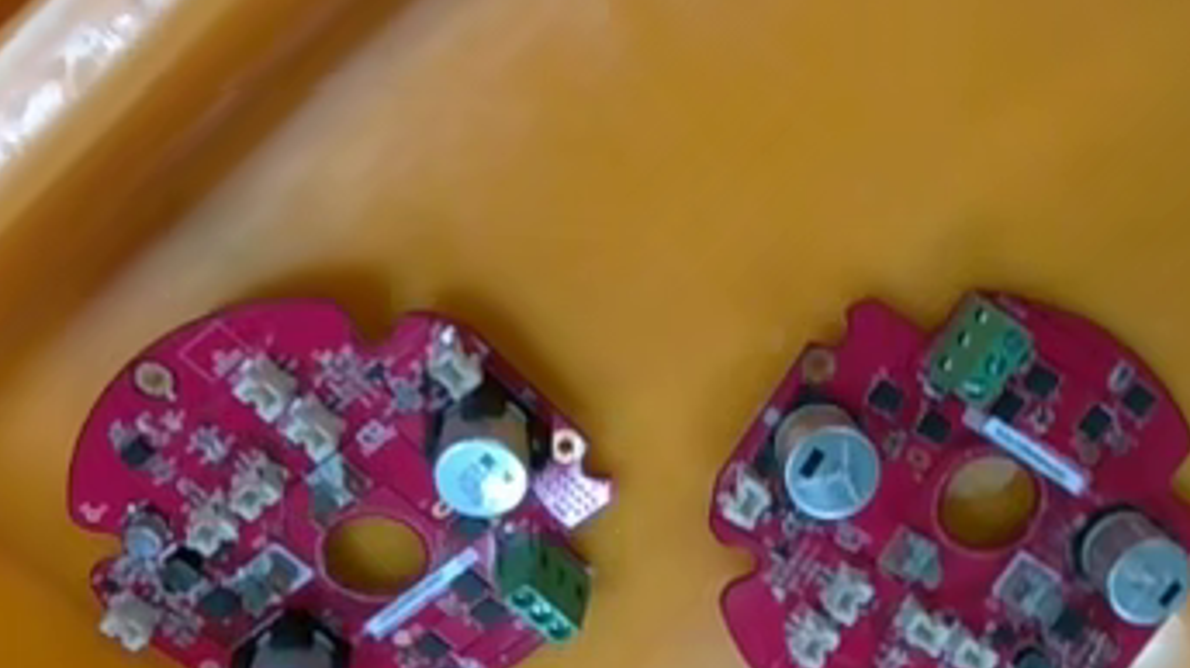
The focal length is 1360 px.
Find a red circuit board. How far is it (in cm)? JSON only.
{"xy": [171, 444], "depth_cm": 23.1}
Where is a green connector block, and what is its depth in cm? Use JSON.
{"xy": [977, 351], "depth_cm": 22.8}
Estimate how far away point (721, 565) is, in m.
0.262
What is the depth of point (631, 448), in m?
0.250
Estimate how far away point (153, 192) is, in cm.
21.6
